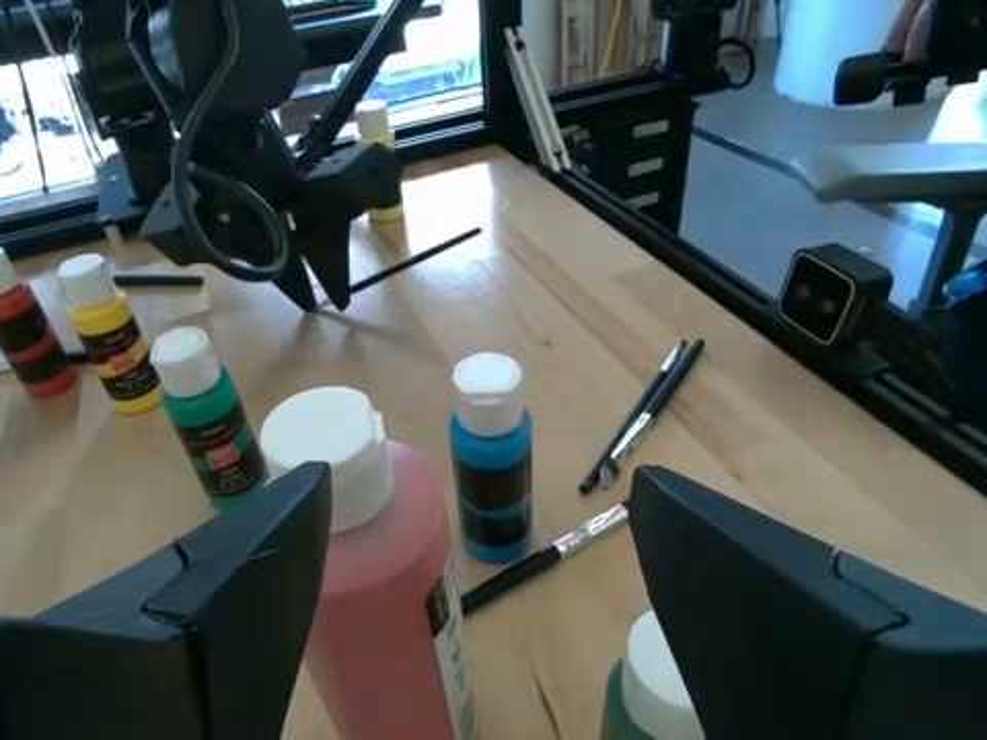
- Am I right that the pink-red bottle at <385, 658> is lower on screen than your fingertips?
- Yes.
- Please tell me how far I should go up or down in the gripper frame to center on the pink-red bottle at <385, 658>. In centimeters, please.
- Move 6.6 cm down.
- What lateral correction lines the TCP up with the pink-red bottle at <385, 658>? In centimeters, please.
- That's 1.8 cm left.
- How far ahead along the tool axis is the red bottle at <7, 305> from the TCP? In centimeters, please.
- Looks like 30.1 cm.
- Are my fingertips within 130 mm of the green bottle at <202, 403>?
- No
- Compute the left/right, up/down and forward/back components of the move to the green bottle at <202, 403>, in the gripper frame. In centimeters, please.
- It's 10.9 cm left, 6.1 cm down and 18.6 cm forward in the gripper's frame.
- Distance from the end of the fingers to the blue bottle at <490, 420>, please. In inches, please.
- About 5.8 in straight-line.
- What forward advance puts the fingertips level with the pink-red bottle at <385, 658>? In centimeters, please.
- Around 3.4 cm forward.
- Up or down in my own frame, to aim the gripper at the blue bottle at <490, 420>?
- In the gripper frame, pointing straight at the blue bottle at <490, 420> requires the gripper to move down.
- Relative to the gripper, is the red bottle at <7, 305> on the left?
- Yes
